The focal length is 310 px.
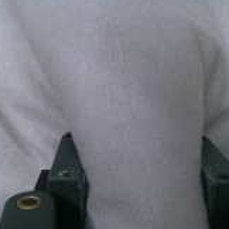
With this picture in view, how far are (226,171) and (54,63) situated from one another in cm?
5.5

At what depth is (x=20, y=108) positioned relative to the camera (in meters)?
0.124

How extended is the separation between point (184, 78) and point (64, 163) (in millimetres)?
40

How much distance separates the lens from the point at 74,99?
0.083 metres

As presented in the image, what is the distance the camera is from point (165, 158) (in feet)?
0.252

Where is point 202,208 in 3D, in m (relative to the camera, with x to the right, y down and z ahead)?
(0.022, 0.023, 0.076)

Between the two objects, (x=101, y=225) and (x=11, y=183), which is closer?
(x=101, y=225)

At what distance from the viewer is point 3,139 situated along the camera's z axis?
136 millimetres

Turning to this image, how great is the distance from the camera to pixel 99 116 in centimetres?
8.0

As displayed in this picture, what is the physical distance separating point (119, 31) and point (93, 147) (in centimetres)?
3.3

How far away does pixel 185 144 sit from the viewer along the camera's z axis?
8.0 cm

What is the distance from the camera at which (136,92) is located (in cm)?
8.1

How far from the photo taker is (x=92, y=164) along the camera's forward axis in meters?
0.078

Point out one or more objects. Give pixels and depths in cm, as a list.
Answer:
- fabric (127, 88): 8.1 cm

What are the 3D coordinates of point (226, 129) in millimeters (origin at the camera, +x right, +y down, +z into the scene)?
(41, 6, 114)

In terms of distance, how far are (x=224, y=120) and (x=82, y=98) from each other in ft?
0.196

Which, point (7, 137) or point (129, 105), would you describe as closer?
point (129, 105)
